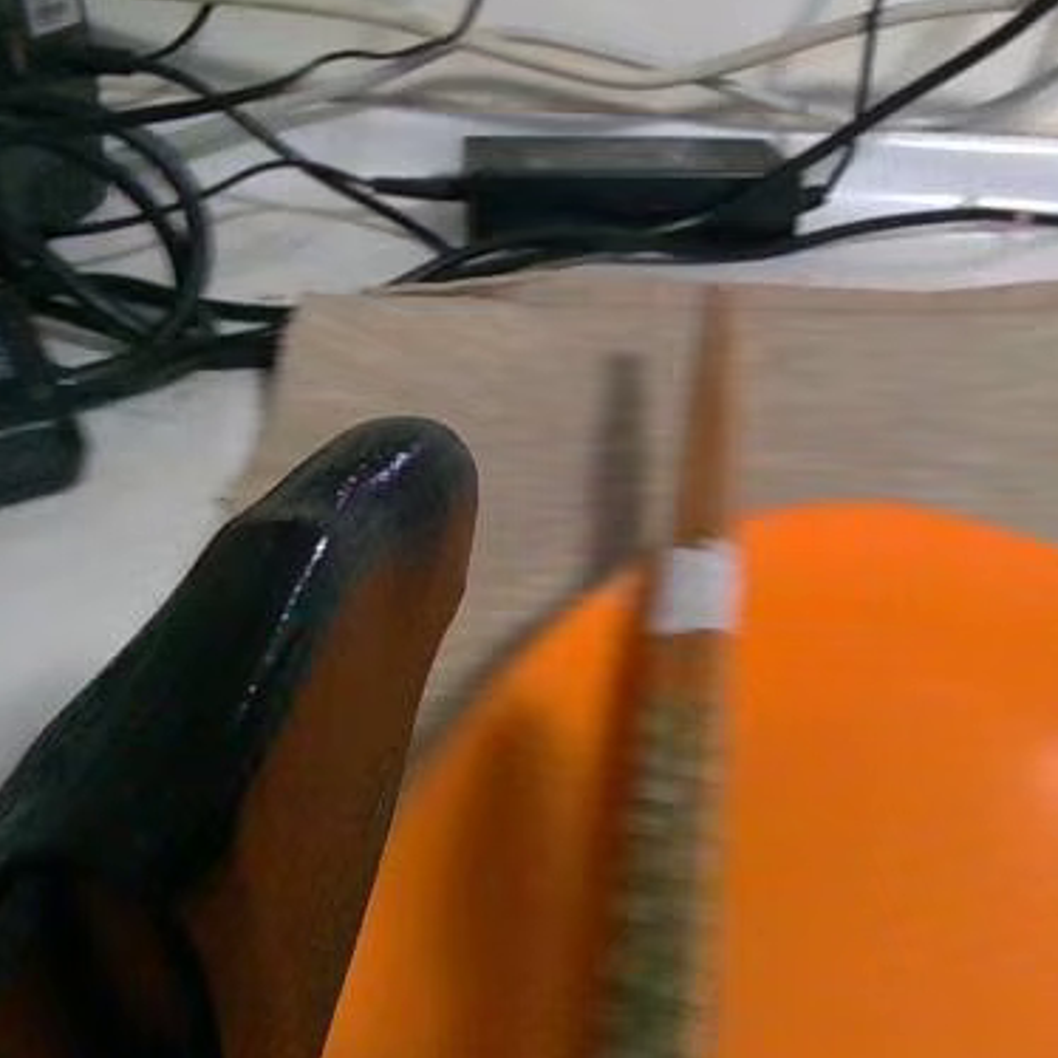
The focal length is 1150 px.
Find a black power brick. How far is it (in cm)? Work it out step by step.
Pixel: (524, 185)
Edges: (454, 184), (804, 194)
Size in the image = √((804 − 454)² + (194 − 184)²) = 350 px
True size ≈ 14.1 cm
Depth = focal length × true size / size in the image = 1150 × 14.1 / 350 = 46.3 cm
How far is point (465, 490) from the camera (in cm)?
10.4
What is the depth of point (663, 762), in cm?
18.7
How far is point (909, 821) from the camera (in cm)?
19.1
